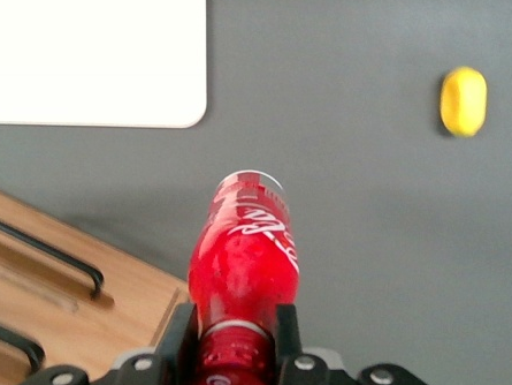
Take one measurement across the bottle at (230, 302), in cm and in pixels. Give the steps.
Physical span ≈ 4.1 cm
Edge pixels: (193, 302), (292, 302)
Span in pixels = 292 − 193 = 99 px
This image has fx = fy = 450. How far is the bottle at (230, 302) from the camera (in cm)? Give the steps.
Depth = focal length × physical span / span in pixels = 450 × 4.1 / 99 = 18.6 cm
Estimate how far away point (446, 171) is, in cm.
59.6
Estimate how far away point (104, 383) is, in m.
0.105
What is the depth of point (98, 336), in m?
0.458
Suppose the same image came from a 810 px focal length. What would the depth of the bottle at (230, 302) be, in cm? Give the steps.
Depth = focal length × physical span / span in pixels = 810 × 4.1 / 99 = 33.5 cm
